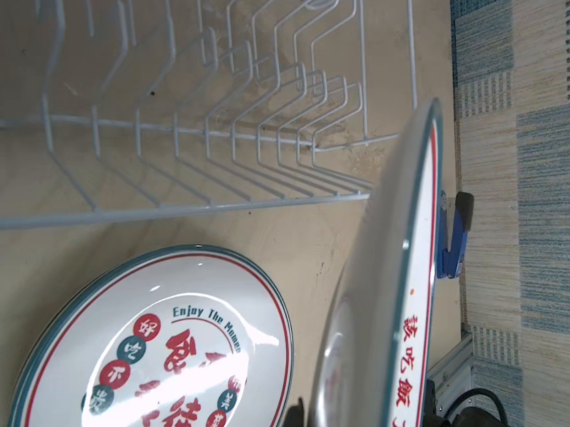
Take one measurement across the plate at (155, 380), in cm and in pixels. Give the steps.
True size ≈ 19.9 cm
Edge pixels: (15, 395), (287, 395)
Size in pixels = 287 − 15 = 272 px
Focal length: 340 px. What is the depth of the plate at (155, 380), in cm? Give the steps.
Depth = focal length × true size ÷ size in pixels = 340 × 19.9 ÷ 272 = 24.9 cm
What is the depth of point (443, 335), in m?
0.655
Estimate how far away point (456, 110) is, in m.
0.747
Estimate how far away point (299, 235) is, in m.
0.377
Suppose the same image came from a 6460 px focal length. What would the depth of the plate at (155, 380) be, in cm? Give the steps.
Depth = focal length × true size ÷ size in pixels = 6460 × 19.9 ÷ 272 = 472.6 cm
